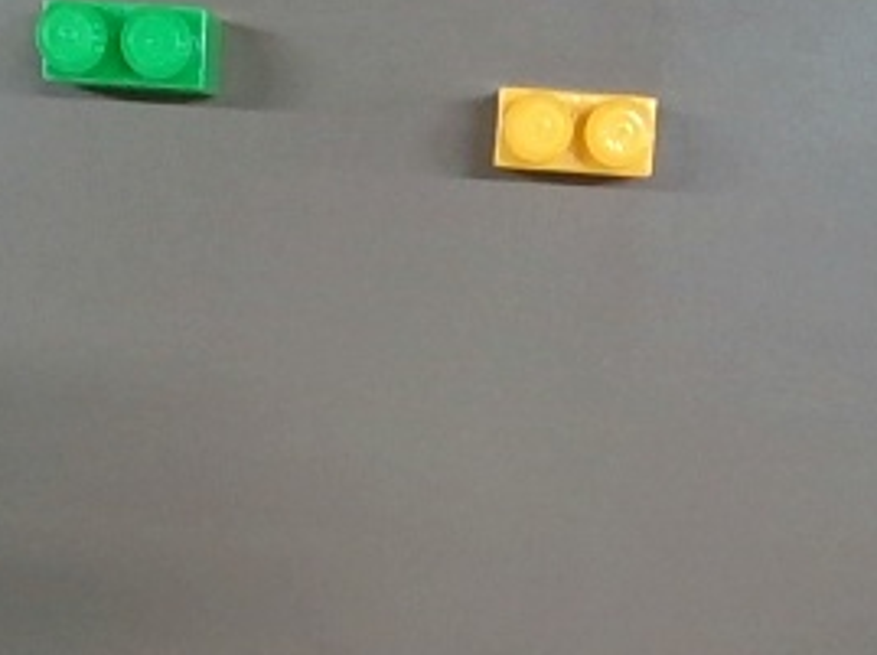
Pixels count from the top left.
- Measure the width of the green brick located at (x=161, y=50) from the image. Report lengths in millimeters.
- 31 mm
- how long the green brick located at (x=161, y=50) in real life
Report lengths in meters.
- 0.068 m
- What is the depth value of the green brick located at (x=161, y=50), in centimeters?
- 47.7 cm
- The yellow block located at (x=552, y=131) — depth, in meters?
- 0.491 m
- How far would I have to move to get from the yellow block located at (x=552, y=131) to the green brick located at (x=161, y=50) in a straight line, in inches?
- 6.0 in
